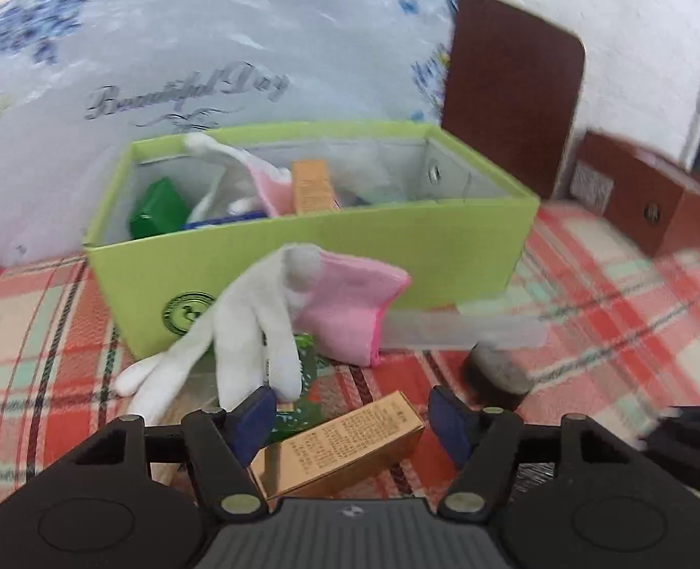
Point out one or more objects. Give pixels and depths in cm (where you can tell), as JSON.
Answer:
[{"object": "green packet", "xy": [295, 417], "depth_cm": 17.5}, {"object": "tan cardboard box", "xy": [338, 447], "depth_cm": 15.0}, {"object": "clear plastic strip", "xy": [459, 331]}, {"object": "dark tape roll", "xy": [497, 375], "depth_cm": 20.6}, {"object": "brown wooden box", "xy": [648, 200], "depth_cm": 36.2}, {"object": "green storage box", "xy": [425, 249], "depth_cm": 22.5}]

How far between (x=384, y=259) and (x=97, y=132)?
0.851 feet

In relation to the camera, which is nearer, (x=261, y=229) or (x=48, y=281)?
(x=261, y=229)

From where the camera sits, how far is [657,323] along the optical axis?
289mm

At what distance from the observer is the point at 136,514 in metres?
0.05

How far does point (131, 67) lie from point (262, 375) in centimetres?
26.3

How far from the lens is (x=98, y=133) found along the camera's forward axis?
9.78 inches

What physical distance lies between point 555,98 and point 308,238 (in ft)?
1.27

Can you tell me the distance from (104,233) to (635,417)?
1.201 ft

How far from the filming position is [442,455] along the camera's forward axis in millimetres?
183

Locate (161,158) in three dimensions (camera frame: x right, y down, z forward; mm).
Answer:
(-156, -106, 275)

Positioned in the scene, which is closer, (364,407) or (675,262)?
(364,407)

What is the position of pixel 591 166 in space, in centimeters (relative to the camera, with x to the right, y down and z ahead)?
(34.0, -17.0, 43.9)

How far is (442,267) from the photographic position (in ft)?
0.79

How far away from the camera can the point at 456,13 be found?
0.932ft

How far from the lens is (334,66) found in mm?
289

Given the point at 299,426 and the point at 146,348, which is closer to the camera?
the point at 299,426

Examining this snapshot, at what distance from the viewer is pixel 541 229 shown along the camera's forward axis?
38.3cm
